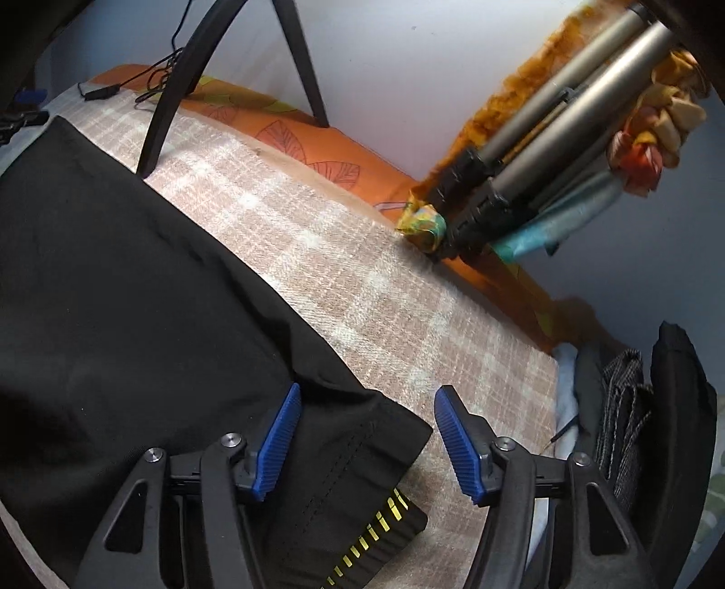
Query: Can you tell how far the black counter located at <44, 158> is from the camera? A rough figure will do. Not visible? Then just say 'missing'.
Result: missing
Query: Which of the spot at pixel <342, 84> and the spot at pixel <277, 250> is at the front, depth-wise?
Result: the spot at pixel <277, 250>
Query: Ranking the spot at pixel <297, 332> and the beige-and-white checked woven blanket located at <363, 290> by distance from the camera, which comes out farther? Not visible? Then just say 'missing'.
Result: the beige-and-white checked woven blanket located at <363, 290>
